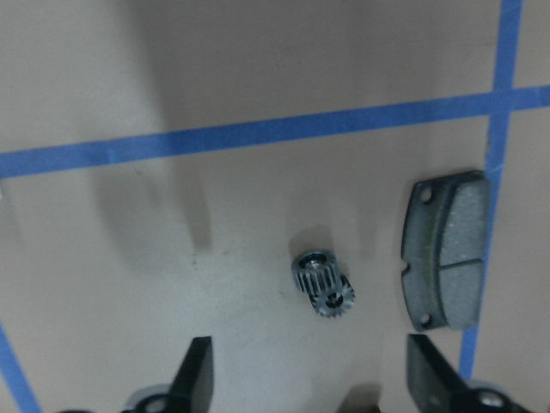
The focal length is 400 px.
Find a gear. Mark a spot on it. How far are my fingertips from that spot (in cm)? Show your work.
Where the fingertips would meet: pixel (308, 351), depth ~ 16.0 cm
Gear: pixel (333, 303), depth ~ 19.8 cm
Ahead = object depth - fingertip depth = 19.8 - 16.0 = 3.8 cm
Right of the fingertips ~ 1.5 cm
Down from the fingertips ~ -1.0 cm
Straight-line distance = sqrt(ahead**2 + right**2 + down**2) = sqrt(3.8**2 + 1.5**2 + (-1.0)**2) = 4.2 cm
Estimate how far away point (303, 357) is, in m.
0.217
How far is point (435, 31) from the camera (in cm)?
16.3
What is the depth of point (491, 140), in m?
0.187
